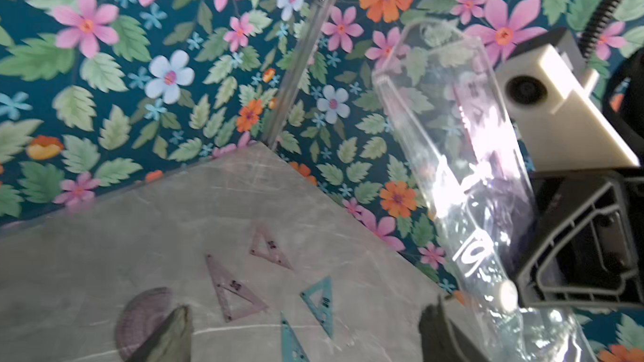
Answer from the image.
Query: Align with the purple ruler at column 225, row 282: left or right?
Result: Left
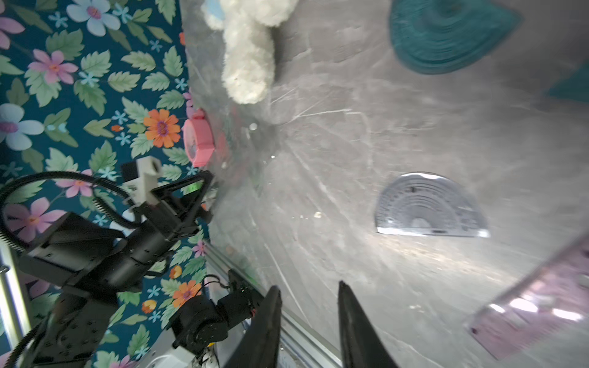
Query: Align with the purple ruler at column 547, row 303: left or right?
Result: Right
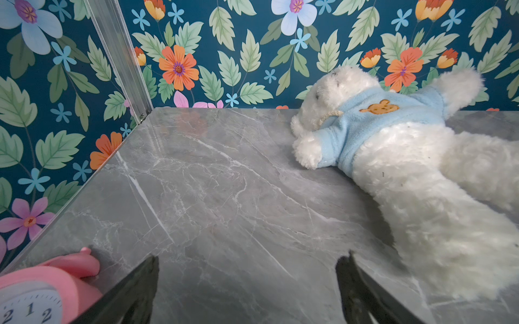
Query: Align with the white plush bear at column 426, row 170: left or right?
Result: Right
